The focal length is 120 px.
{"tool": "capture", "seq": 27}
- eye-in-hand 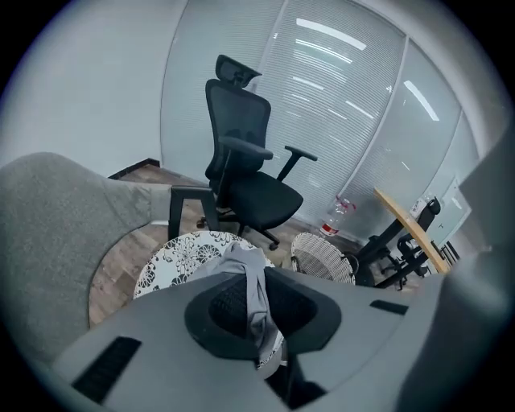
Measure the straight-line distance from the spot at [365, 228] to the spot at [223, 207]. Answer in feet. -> 5.7 ft
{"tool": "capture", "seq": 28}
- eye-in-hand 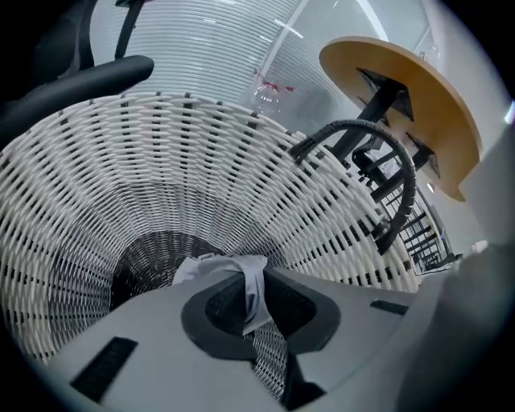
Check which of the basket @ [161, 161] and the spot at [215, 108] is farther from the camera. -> the basket @ [161, 161]
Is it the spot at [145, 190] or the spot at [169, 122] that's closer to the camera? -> the spot at [169, 122]
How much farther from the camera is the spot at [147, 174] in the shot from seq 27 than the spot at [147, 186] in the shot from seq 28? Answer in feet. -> 3.5 ft
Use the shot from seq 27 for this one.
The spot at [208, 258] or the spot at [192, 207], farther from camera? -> the spot at [192, 207]
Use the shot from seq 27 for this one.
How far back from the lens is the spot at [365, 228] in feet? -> 4.2 ft
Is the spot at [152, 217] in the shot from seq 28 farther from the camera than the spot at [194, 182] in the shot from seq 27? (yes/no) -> no
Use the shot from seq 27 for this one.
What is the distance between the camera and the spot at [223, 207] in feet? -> 2.1 ft
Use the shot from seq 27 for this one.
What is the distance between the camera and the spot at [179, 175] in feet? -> 4.6 ft
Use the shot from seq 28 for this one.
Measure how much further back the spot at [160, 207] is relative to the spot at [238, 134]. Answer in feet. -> 0.3 ft
